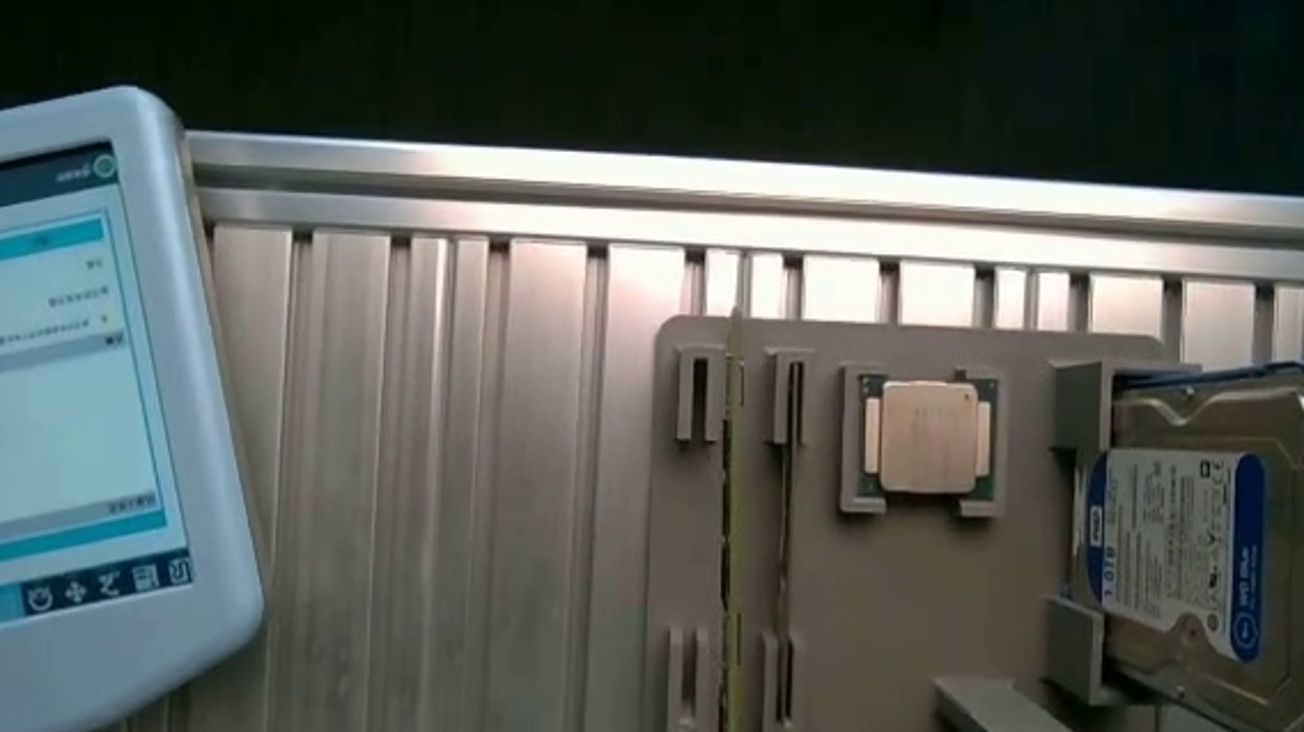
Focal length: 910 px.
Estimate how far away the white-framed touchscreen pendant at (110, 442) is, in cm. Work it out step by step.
Actual size ≈ 22.6 cm
Endpoints: (110, 90), (110, 721)
Size in the image = 721 - 90 = 631 px
Distance = focal length · actual size / size in the image = 910 · 22.6 / 631 = 32.6 cm
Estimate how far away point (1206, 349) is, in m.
0.38
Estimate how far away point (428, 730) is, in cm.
36.0
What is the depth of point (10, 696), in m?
0.32
